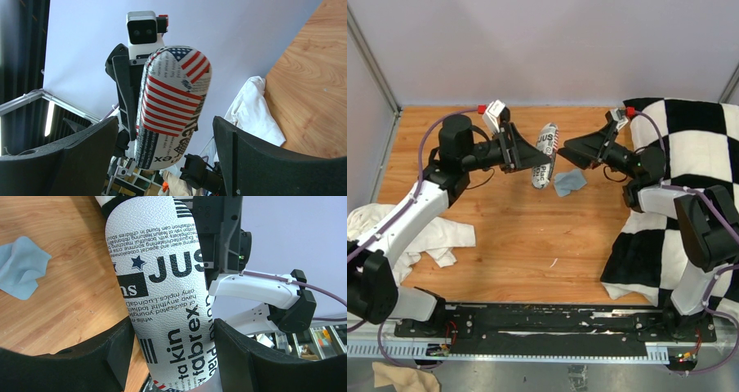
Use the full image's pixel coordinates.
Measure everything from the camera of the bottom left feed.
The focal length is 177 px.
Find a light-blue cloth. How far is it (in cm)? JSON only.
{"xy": [20, 267], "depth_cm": 29.1}
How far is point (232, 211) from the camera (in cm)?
20.1
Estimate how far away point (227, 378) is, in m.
0.10
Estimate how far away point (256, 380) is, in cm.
6.7
